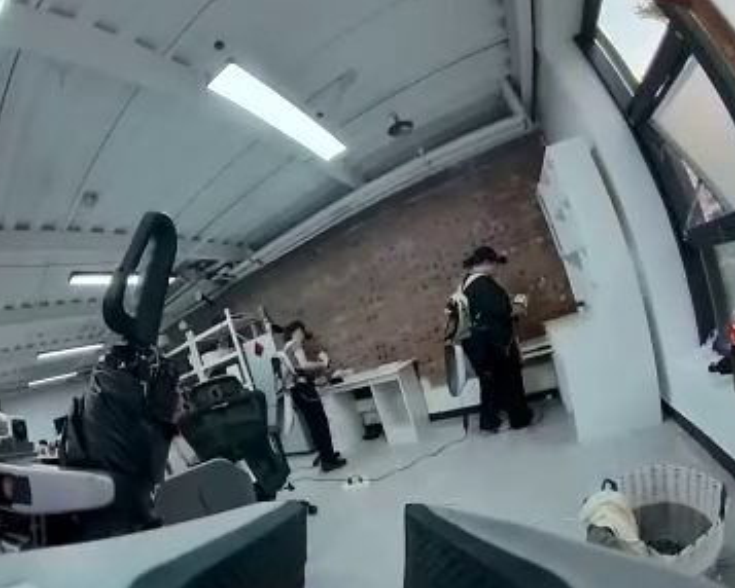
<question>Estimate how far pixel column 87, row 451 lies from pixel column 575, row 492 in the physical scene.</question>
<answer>~6.1 ft</answer>
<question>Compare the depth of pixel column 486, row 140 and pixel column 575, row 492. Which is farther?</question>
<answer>pixel column 486, row 140</answer>
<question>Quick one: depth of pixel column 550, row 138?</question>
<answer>~8.4 ft</answer>
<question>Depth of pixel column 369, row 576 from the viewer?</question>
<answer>~3.5 ft</answer>
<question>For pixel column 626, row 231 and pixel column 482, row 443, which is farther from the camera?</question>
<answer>pixel column 482, row 443</answer>
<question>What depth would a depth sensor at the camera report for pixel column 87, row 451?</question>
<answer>~0.5 ft</answer>
